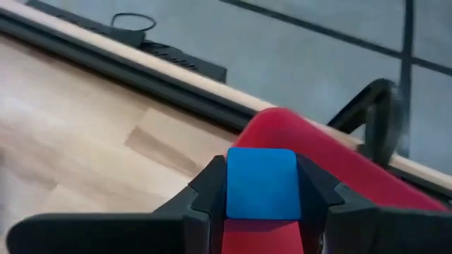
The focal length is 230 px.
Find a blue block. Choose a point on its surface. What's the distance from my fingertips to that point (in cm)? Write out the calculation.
Where the fingertips would meet: pixel (252, 167), depth ≈ 10.9 cm
Blue block: pixel (261, 184), depth ≈ 9.1 cm
Ahead = object depth − fingertip depth = 9.1 − 10.9 = -1.8 cm
Right of the fingertips ≈ 0.2 cm
Down from the fingertips ≈ 0.4 cm
Distance = √(ahead² + right² + down²) = √((-1.8)² + 0.2² + 0.4²) = 1.9 cm
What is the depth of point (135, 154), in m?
0.190
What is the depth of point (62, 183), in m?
0.175
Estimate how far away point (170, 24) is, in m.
1.500
